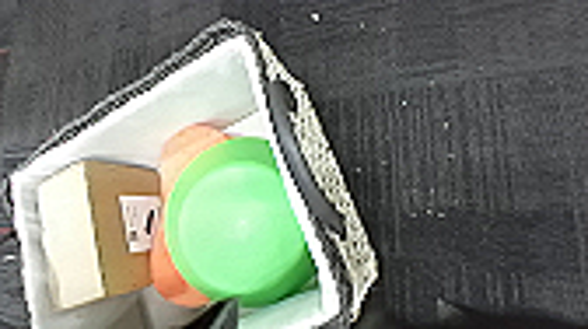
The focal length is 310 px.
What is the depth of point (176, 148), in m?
0.414
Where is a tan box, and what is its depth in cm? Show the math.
Position in the image: (99, 271)
Edges: (99, 162), (99, 295)
Apparent span = 295 - 162 = 133 px
True span ~ 16.5 cm
Distance from the camera = focal length * true span / apparent span = 310 * 16.5 / 133 = 38.5 cm
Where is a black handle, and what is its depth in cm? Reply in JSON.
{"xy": [281, 103], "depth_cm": 23.8}
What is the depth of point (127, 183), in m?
0.434
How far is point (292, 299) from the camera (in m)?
0.319
